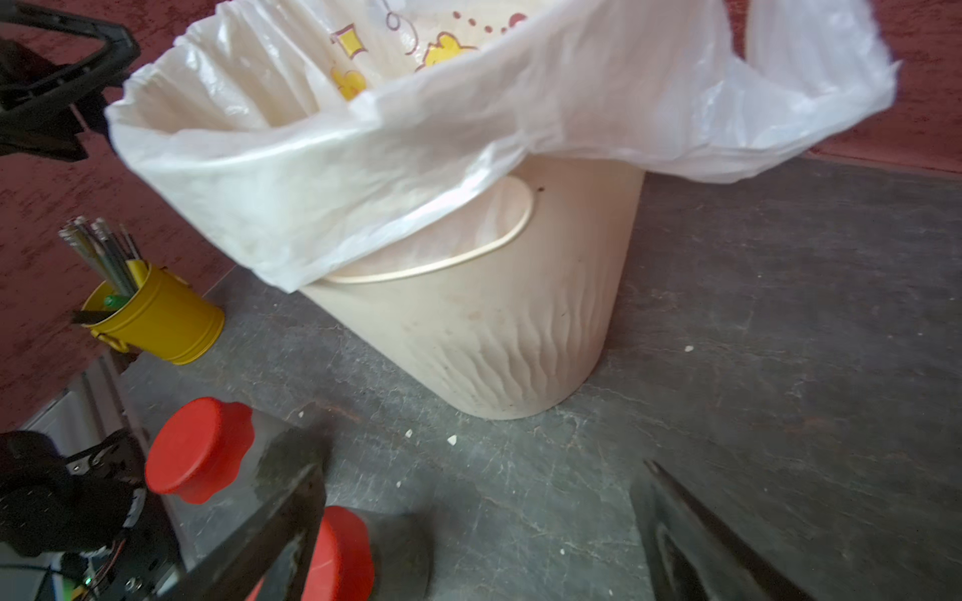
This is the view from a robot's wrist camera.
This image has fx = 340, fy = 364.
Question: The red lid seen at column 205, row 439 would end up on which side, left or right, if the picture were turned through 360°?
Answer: Left.

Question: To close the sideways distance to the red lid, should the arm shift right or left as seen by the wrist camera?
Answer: Left.

